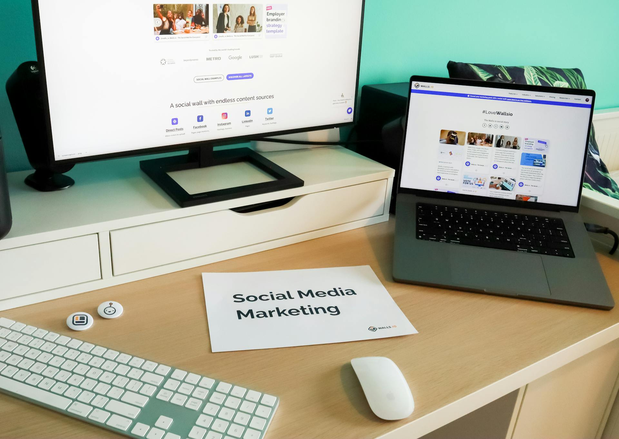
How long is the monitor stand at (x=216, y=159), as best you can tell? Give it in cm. 26.5 cm
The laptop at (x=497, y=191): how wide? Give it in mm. 342 mm
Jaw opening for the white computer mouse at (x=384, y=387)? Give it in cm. 5.3 cm
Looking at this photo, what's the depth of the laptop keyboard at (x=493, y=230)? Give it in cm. 129.9 cm
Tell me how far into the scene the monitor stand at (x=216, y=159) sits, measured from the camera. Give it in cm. 133.2 cm
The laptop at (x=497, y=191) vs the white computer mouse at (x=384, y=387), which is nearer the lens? The white computer mouse
